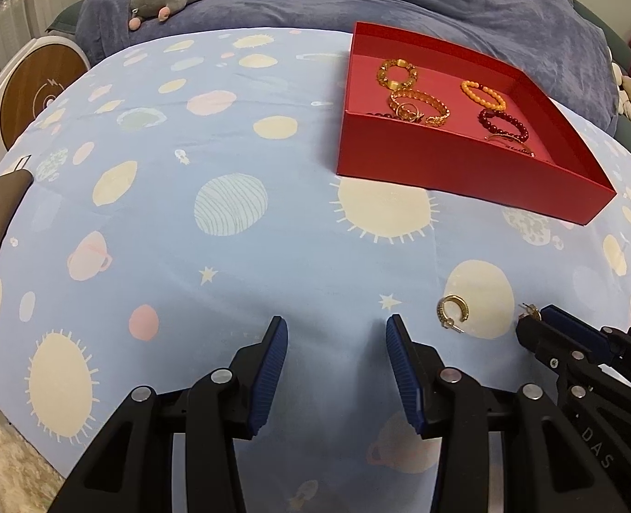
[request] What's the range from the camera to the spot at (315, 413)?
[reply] Roughly 11.1cm from the viewpoint.
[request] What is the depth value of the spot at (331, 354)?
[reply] The camera is 12.5cm from the spot at (331, 354).
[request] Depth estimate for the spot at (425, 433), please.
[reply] Maybe 6.4cm.
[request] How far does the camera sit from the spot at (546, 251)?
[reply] I'd estimate 15.9cm.
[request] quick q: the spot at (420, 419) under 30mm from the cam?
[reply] No.
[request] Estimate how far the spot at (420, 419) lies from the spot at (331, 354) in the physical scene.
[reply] My estimate is 6.3cm.
